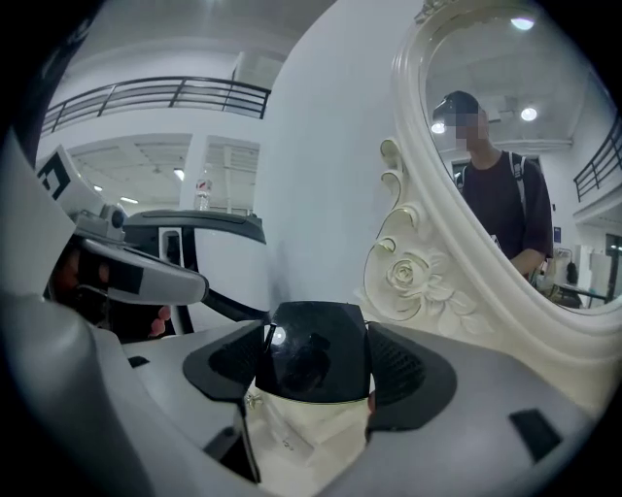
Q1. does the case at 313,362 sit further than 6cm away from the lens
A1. yes

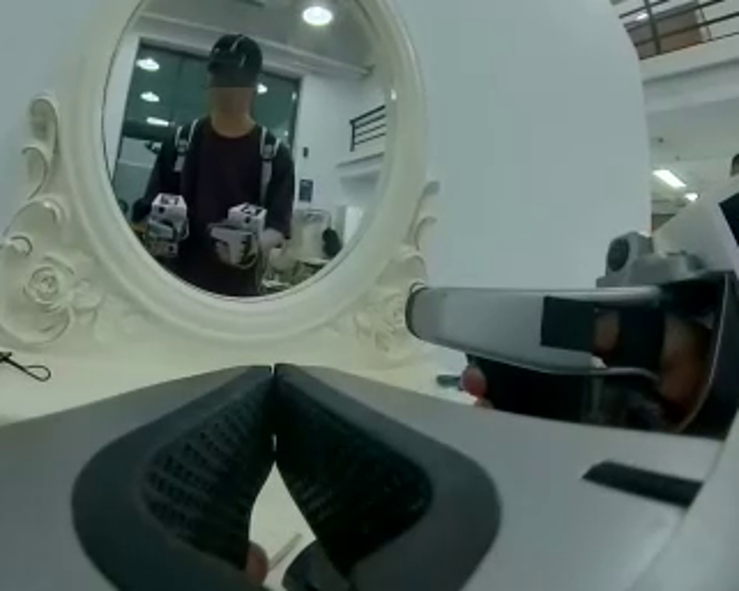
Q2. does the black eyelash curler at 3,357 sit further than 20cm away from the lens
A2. yes

